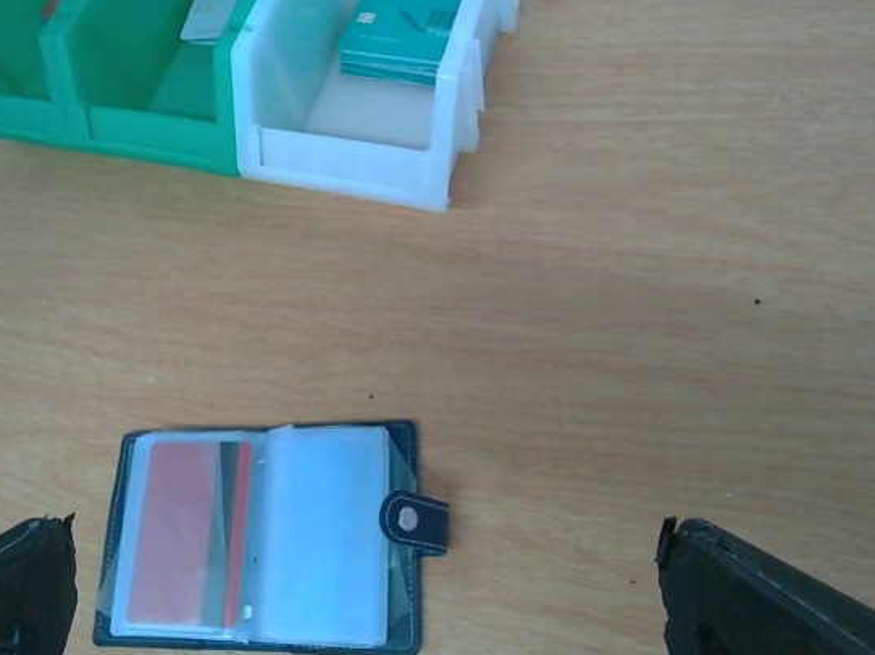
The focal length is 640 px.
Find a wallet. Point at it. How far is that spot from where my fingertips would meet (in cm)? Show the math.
Where the fingertips would meet: pixel (364, 554), depth ≈ 9.5 cm
Wallet: pixel (259, 539), depth ≈ 29.5 cm
Forward = object depth - fingertip depth = 29.5 - 9.5 = 20.0 cm
Right of the fingertips ≈ -4.8 cm
Down from the fingertips ≈ 6.4 cm
Straight-line distance = √(forward² + right² + down²) = √(20.0² + (-4.8)² + 6.4²) = 21.5 cm
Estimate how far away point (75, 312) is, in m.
0.385
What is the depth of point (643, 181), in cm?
32.8
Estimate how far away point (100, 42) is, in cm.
38.2
